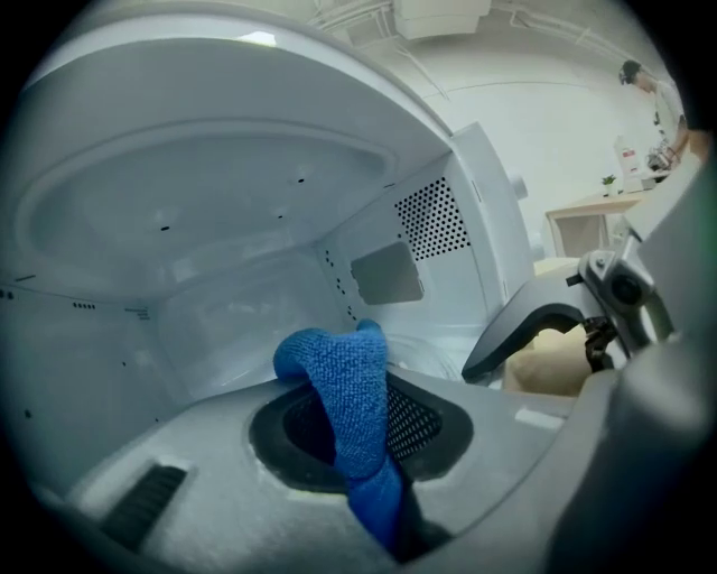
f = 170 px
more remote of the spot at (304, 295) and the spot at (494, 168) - the spot at (304, 295)
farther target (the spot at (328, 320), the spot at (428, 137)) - the spot at (328, 320)
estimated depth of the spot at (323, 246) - 0.293 m
